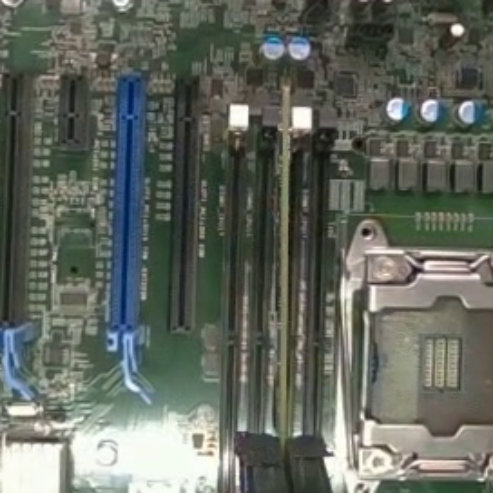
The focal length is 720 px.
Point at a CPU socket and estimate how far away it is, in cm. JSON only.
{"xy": [443, 392], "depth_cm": 26.2}
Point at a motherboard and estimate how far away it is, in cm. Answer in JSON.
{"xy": [145, 218], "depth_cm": 26.3}
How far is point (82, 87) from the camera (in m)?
0.260
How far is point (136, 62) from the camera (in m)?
0.264
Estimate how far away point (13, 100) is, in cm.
25.9
